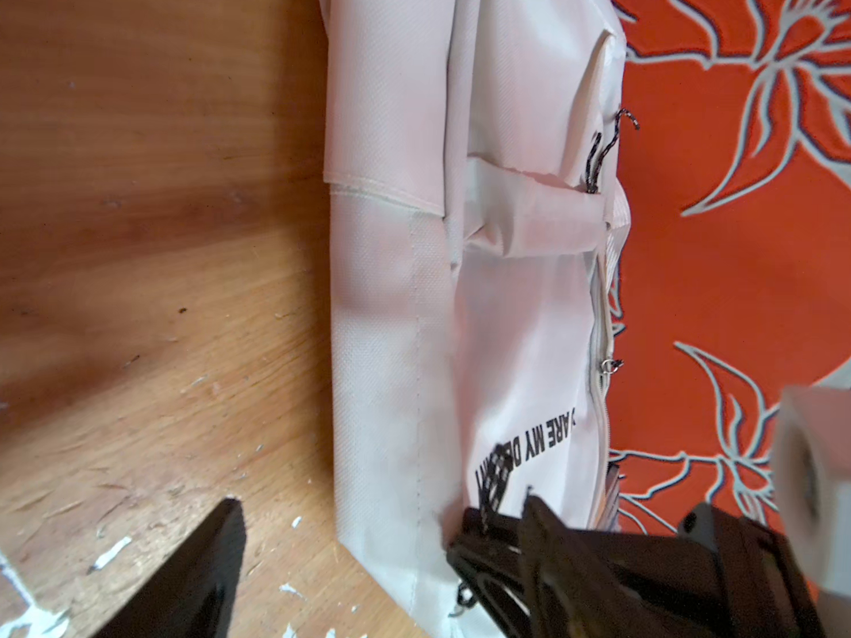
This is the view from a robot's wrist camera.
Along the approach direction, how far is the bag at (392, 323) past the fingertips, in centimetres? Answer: approximately 6.1 centimetres
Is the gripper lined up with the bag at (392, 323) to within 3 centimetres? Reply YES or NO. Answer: YES
